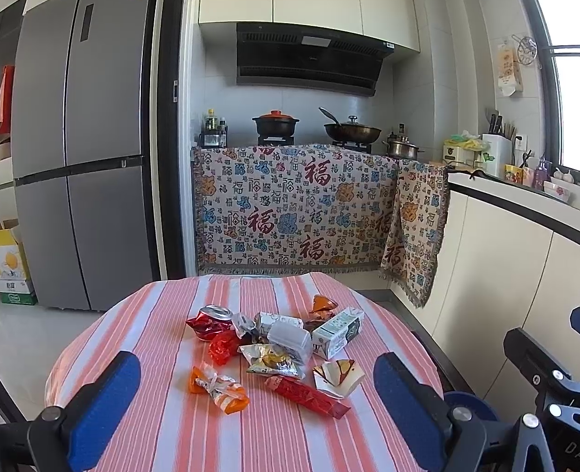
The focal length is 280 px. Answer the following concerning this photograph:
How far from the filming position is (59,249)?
3.564ft

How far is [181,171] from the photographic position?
1.09 m

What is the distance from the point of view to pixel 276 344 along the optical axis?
1.299 feet

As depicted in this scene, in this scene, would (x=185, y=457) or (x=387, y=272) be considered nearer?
(x=185, y=457)

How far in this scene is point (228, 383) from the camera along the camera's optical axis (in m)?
0.34

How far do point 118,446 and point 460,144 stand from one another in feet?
5.36

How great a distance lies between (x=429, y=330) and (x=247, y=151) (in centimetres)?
110.9

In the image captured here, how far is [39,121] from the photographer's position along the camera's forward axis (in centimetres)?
88.7

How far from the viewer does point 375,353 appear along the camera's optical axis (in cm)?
46.0

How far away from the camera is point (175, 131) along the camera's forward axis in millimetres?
1029

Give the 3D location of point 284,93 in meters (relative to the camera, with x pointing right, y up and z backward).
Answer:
(-0.014, 0.917, -1.654)

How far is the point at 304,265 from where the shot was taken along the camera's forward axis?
1.35 metres

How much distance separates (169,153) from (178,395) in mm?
978

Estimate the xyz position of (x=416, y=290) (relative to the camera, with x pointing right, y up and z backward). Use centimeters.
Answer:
(58.7, -23.4, -119.1)

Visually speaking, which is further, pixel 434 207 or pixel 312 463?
pixel 434 207

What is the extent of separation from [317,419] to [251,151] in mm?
1052

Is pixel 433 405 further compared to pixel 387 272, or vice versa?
pixel 387 272

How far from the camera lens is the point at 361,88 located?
163.0 cm

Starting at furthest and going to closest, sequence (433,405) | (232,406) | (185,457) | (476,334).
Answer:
(476,334) → (232,406) → (185,457) → (433,405)

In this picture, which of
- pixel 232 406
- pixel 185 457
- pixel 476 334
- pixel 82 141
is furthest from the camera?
pixel 82 141

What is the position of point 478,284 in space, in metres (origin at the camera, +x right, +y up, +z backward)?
(0.677, -0.146, -0.834)

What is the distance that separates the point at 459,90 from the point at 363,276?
4.061 feet

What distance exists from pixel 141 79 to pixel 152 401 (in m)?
1.20
